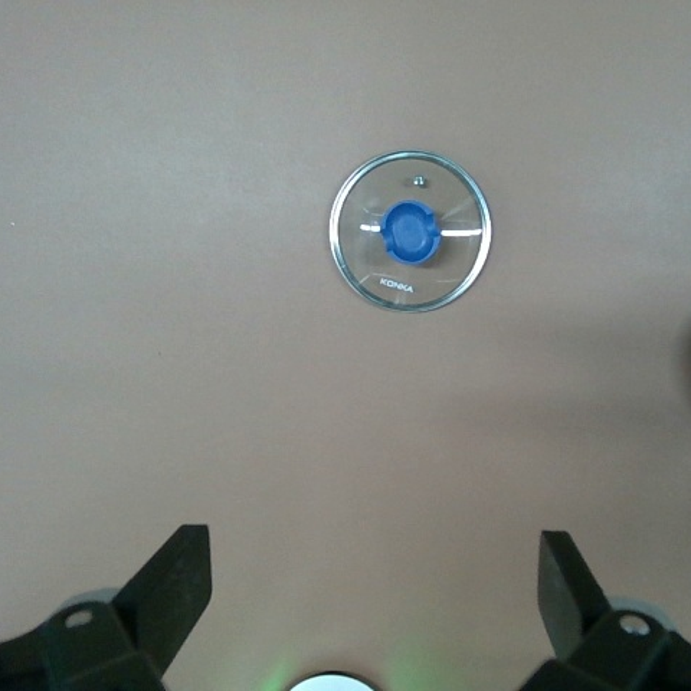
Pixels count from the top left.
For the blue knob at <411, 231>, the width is 5.4 cm.
